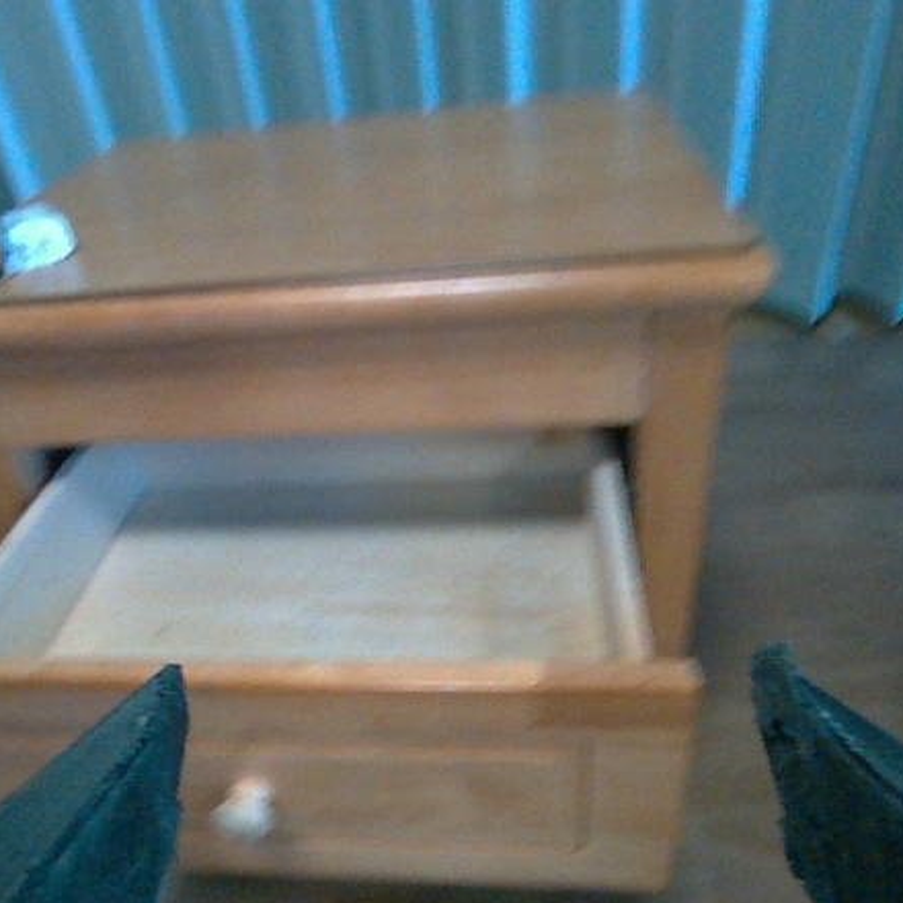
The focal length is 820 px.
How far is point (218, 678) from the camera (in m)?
0.324
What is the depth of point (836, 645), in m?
0.789
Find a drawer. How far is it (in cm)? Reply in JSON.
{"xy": [434, 696], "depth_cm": 31.3}
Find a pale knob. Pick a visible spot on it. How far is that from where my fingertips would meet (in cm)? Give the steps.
Where the fingertips would meet: at (456, 686), depth ≈ 10.0 cm
Pale knob: at (247, 815), depth ≈ 34.8 cm
Ahead = object depth - fingertip depth = 34.8 - 10.0 = 24.8 cm
Right of the fingertips ≈ -7.0 cm
Down from the fingertips ≈ 11.1 cm
Total distance = √(ahead² + right² + down²) = √(24.8² + (-7.0)² + 11.1²) = 28.1 cm
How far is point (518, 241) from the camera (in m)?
0.410
